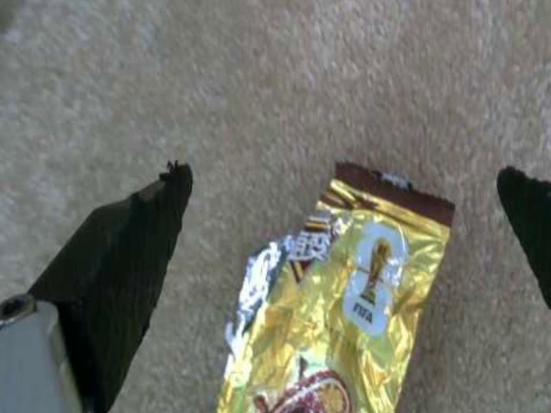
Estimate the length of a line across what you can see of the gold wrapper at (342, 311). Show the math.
True size ≈ 6.0 cm
Edge pixels: (271, 289), (415, 334)
Size in the image = sqrt((415 - 271)^2 + (334 - 289)^2) = 151 px
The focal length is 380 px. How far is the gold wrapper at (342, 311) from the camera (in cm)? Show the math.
Distance = focal length * true size / size in the image = 380 * 6.0 / 151 = 15.1 cm
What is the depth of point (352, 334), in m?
0.154
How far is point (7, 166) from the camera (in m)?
0.179
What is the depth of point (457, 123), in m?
0.186
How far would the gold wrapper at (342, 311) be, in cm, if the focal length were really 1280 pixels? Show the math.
Distance = focal length * true size / size in the image = 1280 * 6.0 / 151 = 50.9 cm
